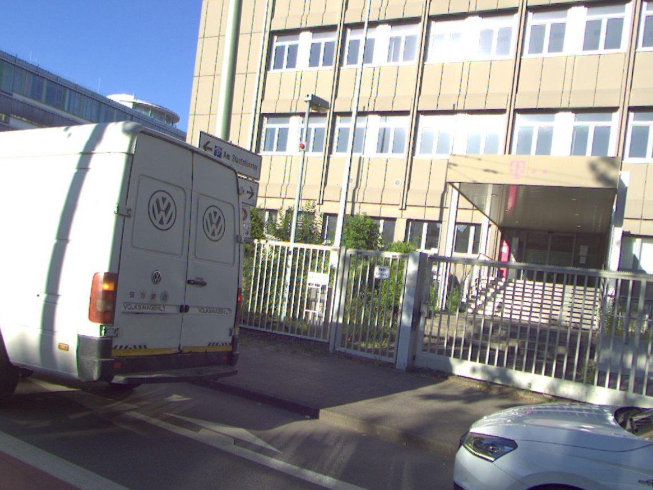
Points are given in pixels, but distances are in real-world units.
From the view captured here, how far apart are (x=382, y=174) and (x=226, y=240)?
77.9ft

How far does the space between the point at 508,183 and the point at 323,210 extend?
1479cm

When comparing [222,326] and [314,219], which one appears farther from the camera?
[314,219]

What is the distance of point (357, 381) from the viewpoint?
825cm

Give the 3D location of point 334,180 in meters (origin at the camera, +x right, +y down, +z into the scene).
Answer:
(0.40, -3.32, 30.06)

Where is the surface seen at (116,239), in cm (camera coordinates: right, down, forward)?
(-170, -4, 450)

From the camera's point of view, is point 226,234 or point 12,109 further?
point 12,109

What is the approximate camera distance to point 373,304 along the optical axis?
14191 millimetres

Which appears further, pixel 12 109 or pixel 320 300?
pixel 12 109

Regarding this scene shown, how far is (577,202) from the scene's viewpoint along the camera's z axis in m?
17.7

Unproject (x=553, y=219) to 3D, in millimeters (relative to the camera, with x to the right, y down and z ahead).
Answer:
(8830, -940, 21641)

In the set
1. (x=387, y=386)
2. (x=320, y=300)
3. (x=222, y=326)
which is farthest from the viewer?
(x=320, y=300)

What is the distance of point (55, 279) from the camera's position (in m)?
4.60

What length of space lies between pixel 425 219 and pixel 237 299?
22.5m

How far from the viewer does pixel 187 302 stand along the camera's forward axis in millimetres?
5184

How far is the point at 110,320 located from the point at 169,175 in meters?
1.38

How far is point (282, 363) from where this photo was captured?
9079 mm

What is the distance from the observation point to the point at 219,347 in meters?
5.53

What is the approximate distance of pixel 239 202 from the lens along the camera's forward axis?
5.92 m

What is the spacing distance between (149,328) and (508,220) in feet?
67.9

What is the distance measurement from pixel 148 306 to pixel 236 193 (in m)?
1.65

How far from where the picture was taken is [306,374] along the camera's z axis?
8.40m

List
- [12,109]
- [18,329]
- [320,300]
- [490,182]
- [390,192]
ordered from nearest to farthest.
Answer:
[18,329]
[320,300]
[490,182]
[390,192]
[12,109]
